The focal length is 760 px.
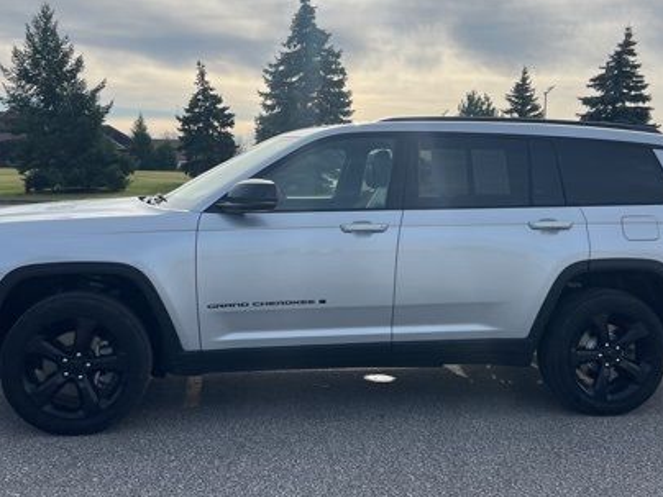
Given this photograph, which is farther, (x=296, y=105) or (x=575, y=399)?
(x=296, y=105)

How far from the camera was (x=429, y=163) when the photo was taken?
4684 mm

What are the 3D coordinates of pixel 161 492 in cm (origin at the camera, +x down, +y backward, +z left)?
(117, -369, 81)

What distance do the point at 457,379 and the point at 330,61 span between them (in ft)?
150

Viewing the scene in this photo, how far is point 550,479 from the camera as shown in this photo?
3.86 m

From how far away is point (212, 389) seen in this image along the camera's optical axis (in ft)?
17.5

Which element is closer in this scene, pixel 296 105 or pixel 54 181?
pixel 54 181

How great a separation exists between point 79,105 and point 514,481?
1399 inches

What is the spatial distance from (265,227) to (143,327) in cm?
91

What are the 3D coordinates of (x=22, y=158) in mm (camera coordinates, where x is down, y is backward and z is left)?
(-4207, -35649, 14375)

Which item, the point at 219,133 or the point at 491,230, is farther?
the point at 219,133

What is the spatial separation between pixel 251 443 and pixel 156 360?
77cm

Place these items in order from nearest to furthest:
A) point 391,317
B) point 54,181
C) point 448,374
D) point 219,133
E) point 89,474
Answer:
point 89,474
point 391,317
point 448,374
point 54,181
point 219,133

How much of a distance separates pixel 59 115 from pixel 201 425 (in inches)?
1350

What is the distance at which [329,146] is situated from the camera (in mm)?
4720

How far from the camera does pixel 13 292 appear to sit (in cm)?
441

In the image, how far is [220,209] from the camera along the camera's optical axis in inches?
174

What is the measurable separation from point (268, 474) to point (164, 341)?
40.5 inches

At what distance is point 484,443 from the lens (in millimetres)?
4336

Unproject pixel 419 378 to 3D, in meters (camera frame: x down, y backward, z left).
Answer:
(0.96, -5.68, -0.65)

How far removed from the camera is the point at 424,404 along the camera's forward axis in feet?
16.6

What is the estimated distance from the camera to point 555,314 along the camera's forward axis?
4.81m

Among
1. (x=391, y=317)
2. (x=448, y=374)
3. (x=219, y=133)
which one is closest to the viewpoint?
(x=391, y=317)
